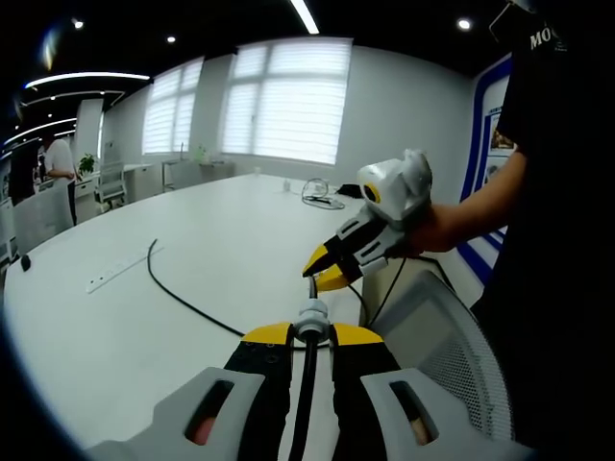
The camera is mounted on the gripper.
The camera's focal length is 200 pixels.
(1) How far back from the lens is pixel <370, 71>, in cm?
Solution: 184 cm
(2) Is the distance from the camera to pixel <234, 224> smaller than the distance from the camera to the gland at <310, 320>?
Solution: Nope
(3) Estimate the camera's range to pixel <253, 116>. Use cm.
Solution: 253 cm
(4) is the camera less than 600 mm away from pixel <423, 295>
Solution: Yep
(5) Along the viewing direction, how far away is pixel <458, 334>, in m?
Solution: 0.19 m
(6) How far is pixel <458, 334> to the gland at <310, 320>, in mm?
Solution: 222 mm
